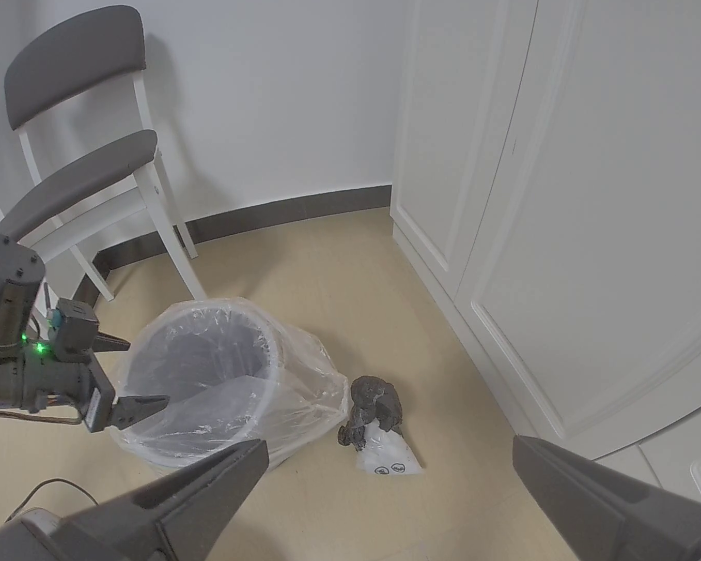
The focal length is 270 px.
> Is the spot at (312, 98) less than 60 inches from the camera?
Yes
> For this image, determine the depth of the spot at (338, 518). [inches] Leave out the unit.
13.5
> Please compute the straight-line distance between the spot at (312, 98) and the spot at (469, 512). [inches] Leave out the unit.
43.0
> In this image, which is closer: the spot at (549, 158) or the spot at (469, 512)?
spot at (549, 158)
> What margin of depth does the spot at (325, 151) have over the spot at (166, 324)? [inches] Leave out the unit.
20.3
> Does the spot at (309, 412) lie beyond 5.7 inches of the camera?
Yes
